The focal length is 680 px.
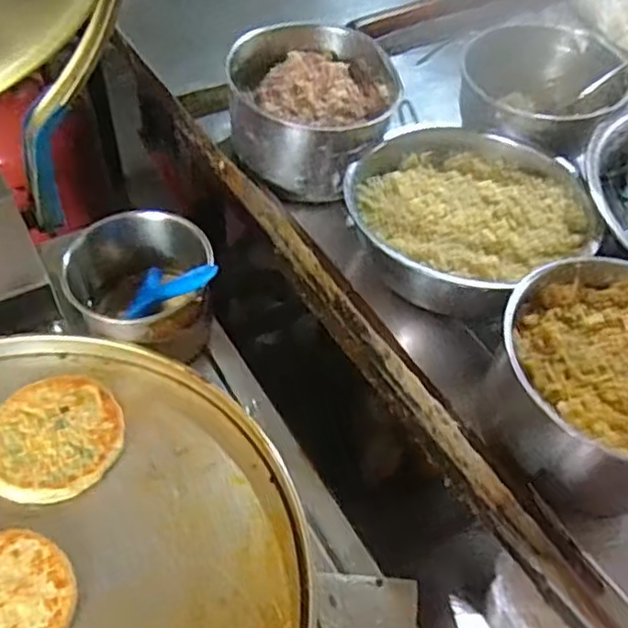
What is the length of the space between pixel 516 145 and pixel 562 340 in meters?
0.278

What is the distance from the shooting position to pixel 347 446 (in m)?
1.485

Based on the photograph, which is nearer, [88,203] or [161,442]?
[161,442]

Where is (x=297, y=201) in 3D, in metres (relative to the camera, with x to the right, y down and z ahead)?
(-0.020, -0.138, 0.836)

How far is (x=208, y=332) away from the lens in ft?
2.602

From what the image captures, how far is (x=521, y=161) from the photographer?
79.6 cm

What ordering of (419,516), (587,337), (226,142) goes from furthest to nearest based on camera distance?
(419,516) > (226,142) > (587,337)

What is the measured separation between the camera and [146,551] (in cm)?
59.2

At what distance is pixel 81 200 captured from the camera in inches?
60.59

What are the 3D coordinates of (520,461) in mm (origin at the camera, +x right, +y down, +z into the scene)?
(183, 131, 602)

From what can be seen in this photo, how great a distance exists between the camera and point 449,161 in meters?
0.817

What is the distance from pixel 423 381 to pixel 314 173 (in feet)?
0.972

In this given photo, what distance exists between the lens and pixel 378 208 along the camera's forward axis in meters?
0.750

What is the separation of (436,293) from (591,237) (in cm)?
16.5

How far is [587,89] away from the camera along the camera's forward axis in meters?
0.865

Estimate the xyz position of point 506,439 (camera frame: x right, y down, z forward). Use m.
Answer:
(0.174, 0.114, 0.614)

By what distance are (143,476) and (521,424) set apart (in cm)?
35.2

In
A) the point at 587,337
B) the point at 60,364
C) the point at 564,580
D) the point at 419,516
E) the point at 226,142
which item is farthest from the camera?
the point at 419,516

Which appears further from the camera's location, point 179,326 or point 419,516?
point 419,516

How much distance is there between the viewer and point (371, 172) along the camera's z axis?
843mm

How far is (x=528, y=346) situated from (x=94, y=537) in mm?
427

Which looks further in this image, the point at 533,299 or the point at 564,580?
the point at 533,299

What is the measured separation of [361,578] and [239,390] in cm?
23.8
